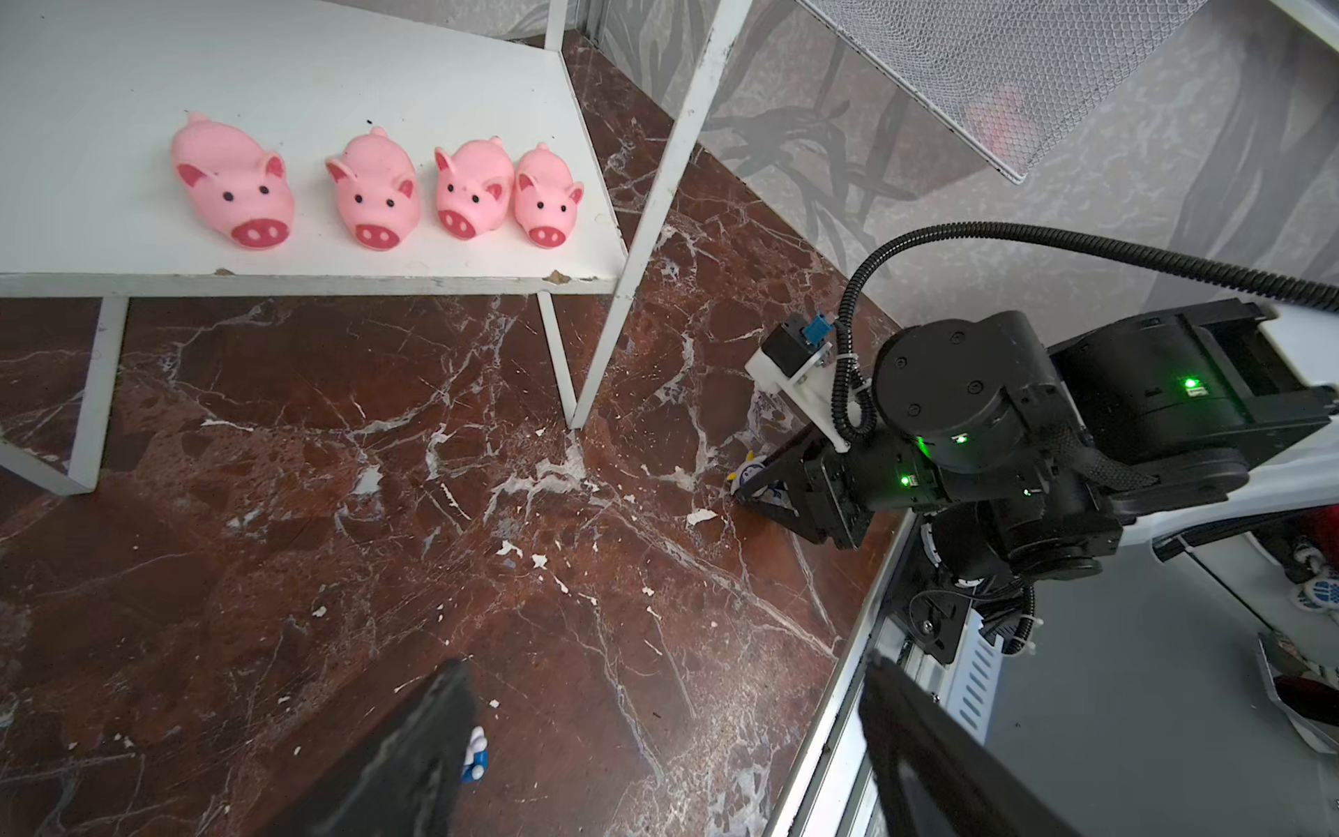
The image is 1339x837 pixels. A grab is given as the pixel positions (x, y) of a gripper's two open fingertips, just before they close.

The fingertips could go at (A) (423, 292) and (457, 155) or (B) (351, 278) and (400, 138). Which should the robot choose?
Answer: B

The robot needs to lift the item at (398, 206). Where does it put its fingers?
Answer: [[328, 264], [418, 151]]

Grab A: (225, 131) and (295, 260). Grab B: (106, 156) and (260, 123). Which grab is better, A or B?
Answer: A

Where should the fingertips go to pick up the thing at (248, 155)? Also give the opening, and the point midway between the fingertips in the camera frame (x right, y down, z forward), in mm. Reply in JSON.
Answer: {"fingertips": [[163, 230], [297, 173]], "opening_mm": 53, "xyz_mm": [-175, -82, 190]}

